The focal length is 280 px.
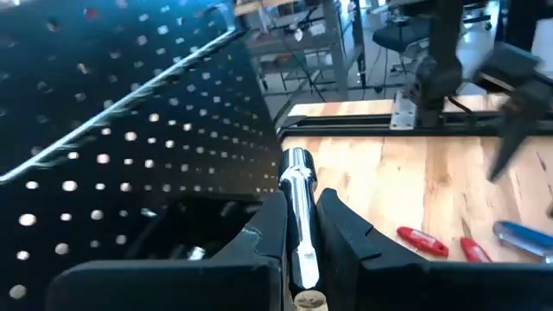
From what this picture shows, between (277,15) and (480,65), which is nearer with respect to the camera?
(480,65)

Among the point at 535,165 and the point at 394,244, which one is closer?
the point at 394,244

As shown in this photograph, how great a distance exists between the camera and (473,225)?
0.429 m

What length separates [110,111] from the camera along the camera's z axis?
177mm

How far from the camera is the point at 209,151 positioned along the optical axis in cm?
27.5

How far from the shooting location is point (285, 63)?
251.9 cm

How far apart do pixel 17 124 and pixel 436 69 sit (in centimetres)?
60.6

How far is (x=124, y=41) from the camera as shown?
0.193 meters

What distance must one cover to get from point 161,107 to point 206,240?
4.49 inches

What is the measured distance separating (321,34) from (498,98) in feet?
5.052

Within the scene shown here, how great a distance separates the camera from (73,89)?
0.536 ft

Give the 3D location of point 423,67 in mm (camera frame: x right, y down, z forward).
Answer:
(284, -177, 543)

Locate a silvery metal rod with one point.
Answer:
(294, 207)

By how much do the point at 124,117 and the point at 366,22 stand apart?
2643mm

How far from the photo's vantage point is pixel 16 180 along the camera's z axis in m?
0.141

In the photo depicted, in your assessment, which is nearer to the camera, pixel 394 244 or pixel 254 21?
pixel 394 244

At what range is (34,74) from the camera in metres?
0.147

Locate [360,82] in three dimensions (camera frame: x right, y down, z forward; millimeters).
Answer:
(760, -702, 2587)
